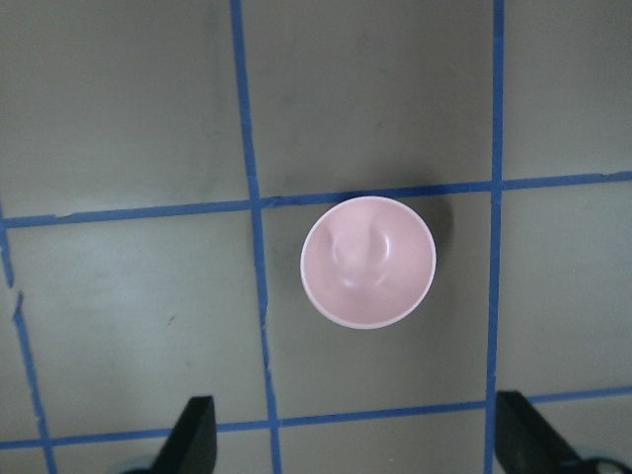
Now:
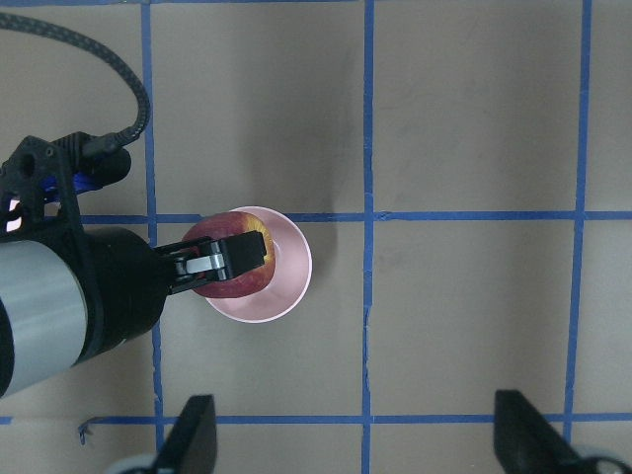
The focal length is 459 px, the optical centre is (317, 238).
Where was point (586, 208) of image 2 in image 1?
[503, 177]
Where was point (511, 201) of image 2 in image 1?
[417, 175]
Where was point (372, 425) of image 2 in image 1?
[280, 428]
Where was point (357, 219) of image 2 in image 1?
[242, 208]
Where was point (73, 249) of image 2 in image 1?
moved
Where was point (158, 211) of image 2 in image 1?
[6, 215]
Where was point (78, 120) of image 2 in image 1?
out of view
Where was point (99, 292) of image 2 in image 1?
moved
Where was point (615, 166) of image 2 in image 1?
[536, 126]
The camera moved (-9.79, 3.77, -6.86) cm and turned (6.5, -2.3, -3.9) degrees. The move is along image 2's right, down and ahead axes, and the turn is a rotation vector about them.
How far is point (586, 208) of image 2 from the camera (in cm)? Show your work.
Same point in image 1: (503, 177)
Lens distortion: small
Without the rotation = (503, 177) rotated by (-6.5, 2.3, 3.9) degrees = (525, 242)
Disparity in x = 525 - 586 = -61 px
Pixels from centre = 525 - 317 = 208 px
Depth = (focal length * move right - pixels from centre * move ahead) / disparity = (459 * (-9.79) - 208 * (-6.86)) / (-61) = (-4493.61 - (-1426.88)) / (-61) = -3066.73 / (-61) = 50.3 cm
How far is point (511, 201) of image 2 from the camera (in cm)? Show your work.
Same point in image 1: (417, 175)
Lens distortion: small
Without the rotation = (417, 175) rotated by (-6.5, 2.3, 3.9) degrees = (438, 235)
Disparity in x = 438 - 511 = -73 px
Pixels from centre = 438 - 317 = 121 px
Depth = (focal length * move right - pixels from centre * move ahead) / disparity = (459 * (-9.79) - 121 * (-6.86)) / (-73) = (-4493.61 - (-830.06)) / (-73) = -3663.55 / (-73) = 50.2 cm
